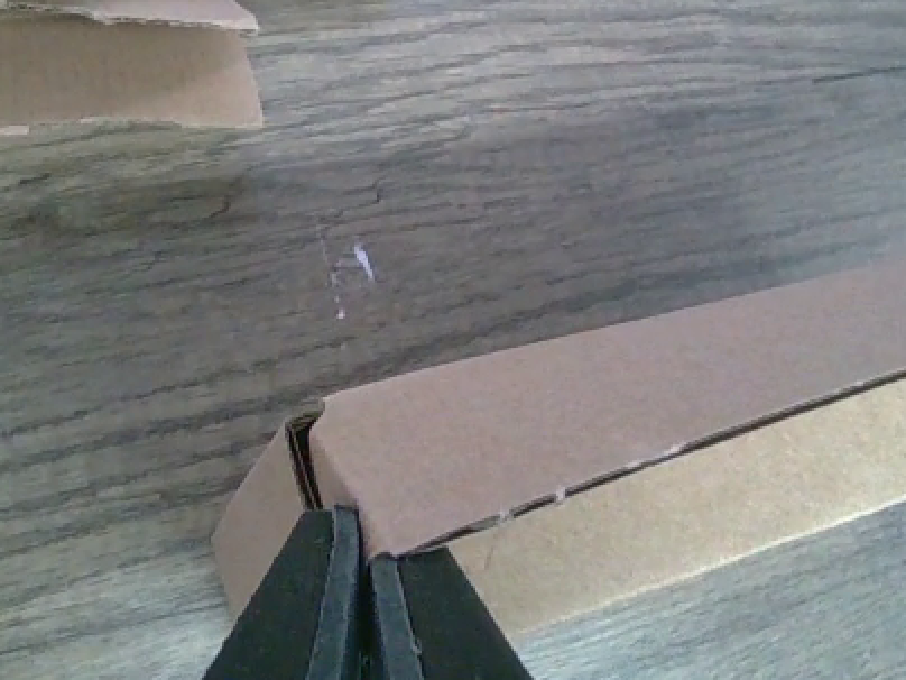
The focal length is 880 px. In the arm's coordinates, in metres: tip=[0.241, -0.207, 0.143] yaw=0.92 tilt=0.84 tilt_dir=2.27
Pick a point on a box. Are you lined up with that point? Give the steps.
Box: at (597, 467)
Where the gripper would land if lowered vertically: (241, 577)
Offset right in the picture ≈ 0.022 m
Offset up in the picture ≈ 0.009 m
Picture right, in the arm's axes = (cos(yaw), sin(yaw)) = (cos(0.92), sin(0.92)) = (0.606, 0.796)
Picture up, in the arm's axes = (-sin(yaw), cos(yaw)) = (-0.796, 0.606)
Move = offset right × picture right + offset up × picture up = 0.022 × (0.606, 0.796) + 0.009 × (-0.796, 0.606) = (0.006, 0.023) m
Target = tip + move = (0.241, -0.207) + (0.006, 0.023) = (0.247, -0.184) m
Distance to move = √(0.006² + 0.023²) = 0.024 m
Lined up (within 0.02 m)? 0.024 ≥ 0.02, so no
